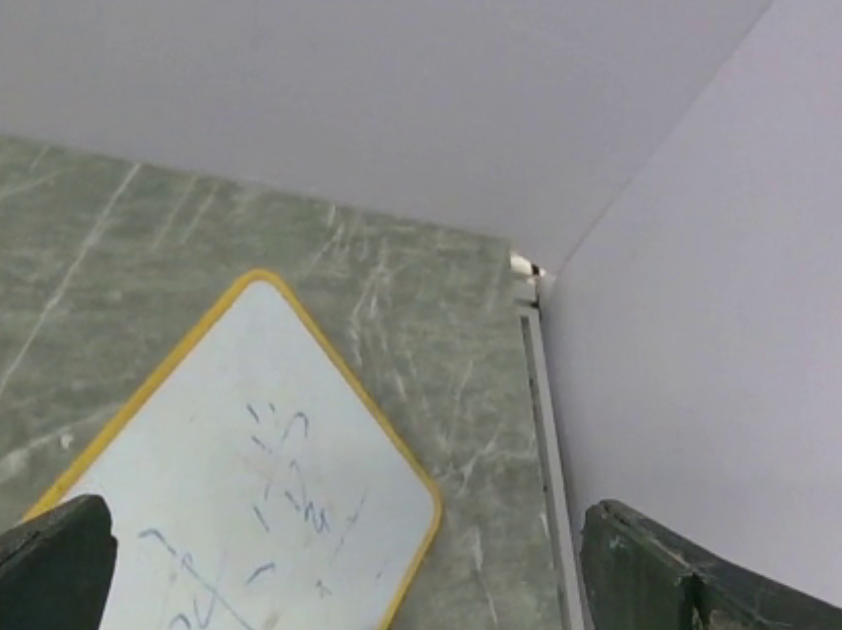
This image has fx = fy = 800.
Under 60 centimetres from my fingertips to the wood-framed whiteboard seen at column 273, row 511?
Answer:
yes
